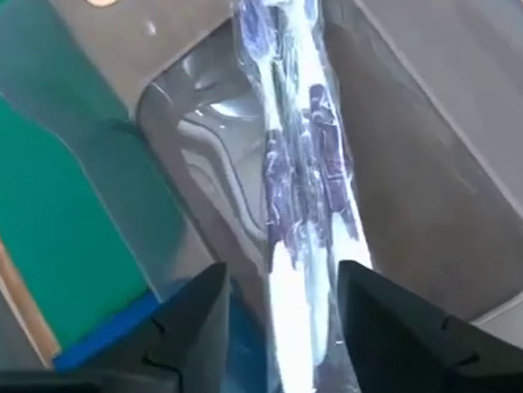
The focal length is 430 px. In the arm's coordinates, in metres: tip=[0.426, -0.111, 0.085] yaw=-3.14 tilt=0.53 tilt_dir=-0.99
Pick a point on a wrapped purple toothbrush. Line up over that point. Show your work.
Wrapped purple toothbrush: pixel (290, 216)
Spot straight below the gripper: (322, 263)
Offset right in the image ≈ -0.012 m
Offset up in the image ≈ 0.018 m
Image right, in the arm's axes = (cos(yaw), sin(yaw)) = (cos(-3.14), sin(-3.14)) = (-1.000, -0.002)
Image up, in the arm's axes = (-sin(yaw), cos(yaw)) = (0.002, -1.000)
Move = offset right · image right + offset up · image up = -0.012 · (-1.000, -0.002) + 0.018 · (0.002, -1.000) = (0.012, -0.018) m
New position = tip + move = (0.426, -0.111) + (0.012, -0.018) = (0.438, -0.129) m
Distance to move = √(0.012² + (-0.018)²) = 0.022 m
Lined up to begin with (within 0.02 m)? 0.022 ≥ 0.02, so no
